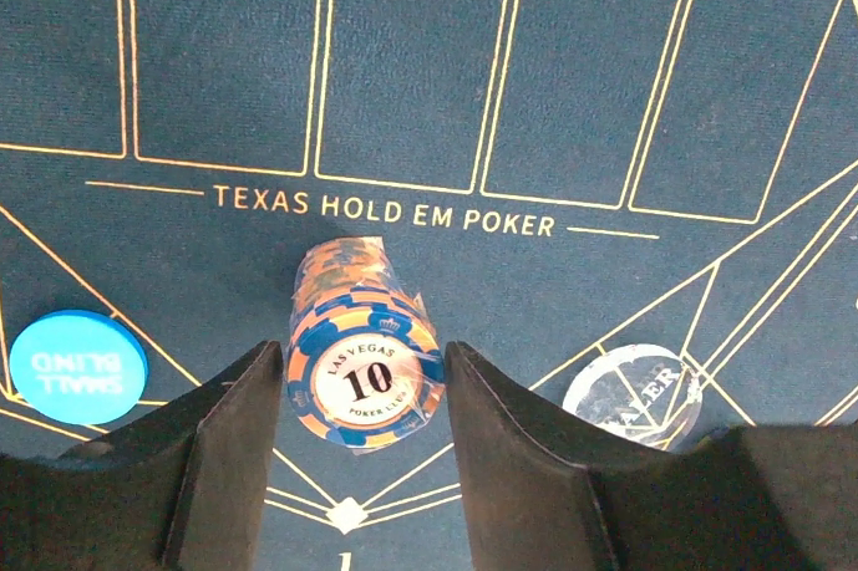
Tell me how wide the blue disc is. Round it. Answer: 5 cm
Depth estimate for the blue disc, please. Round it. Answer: 21 cm
